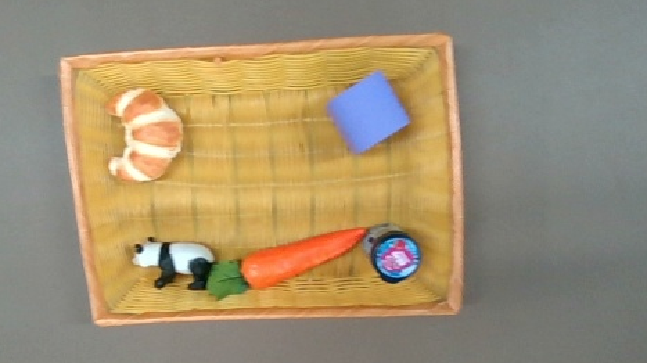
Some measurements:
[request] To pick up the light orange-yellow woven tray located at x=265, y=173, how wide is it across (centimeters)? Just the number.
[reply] 28.0
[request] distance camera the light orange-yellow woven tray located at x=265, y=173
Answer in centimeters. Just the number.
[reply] 61.0
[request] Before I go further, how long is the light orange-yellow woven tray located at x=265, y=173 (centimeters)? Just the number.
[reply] 40.0
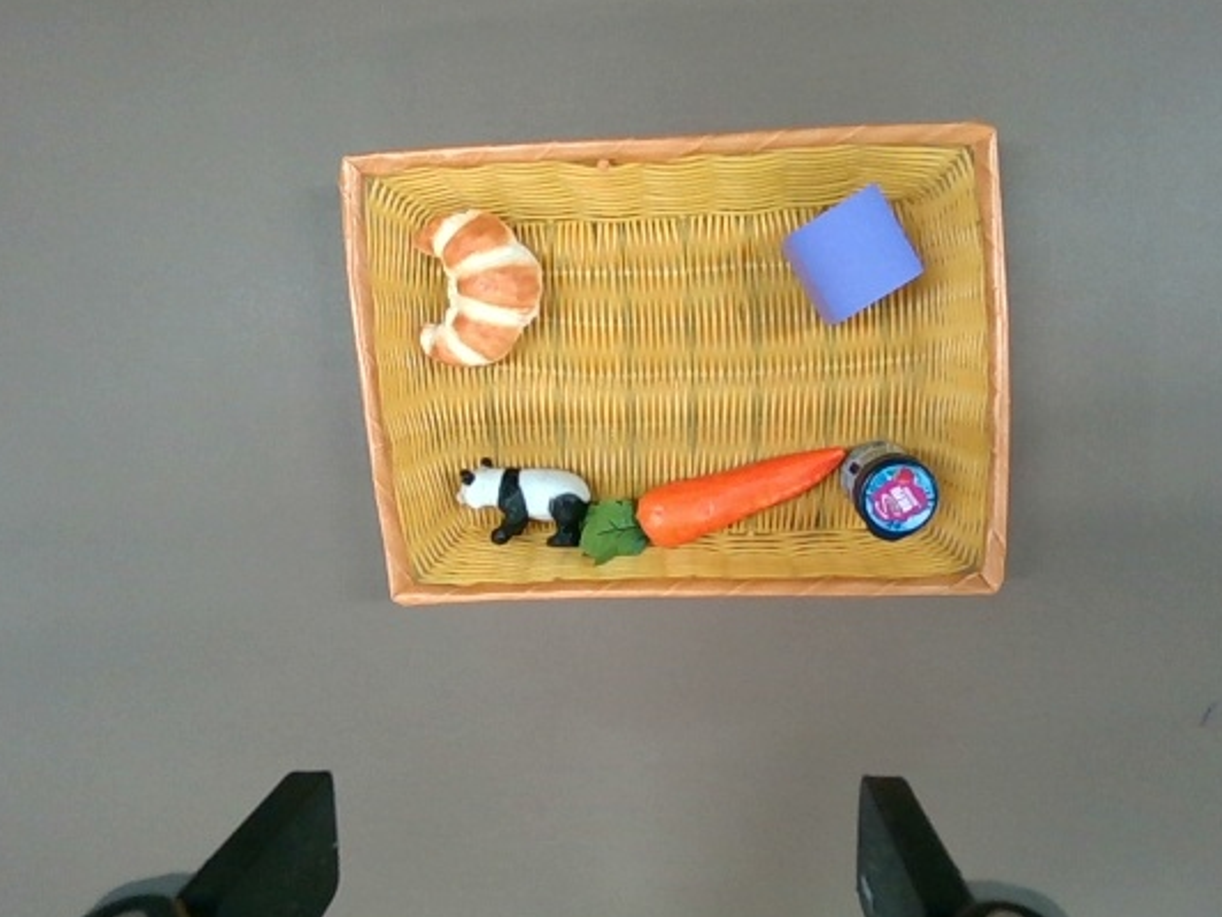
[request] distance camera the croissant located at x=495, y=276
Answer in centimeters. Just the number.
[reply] 55.8
